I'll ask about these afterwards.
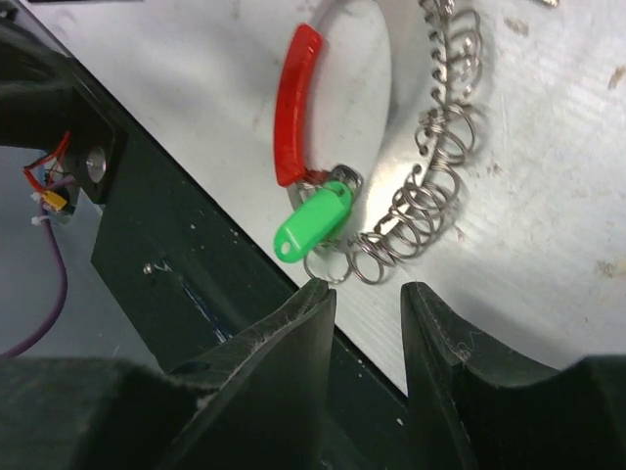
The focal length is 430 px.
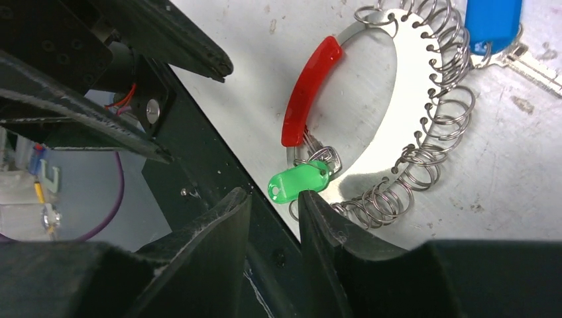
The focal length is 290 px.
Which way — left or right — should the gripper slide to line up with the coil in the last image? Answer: right
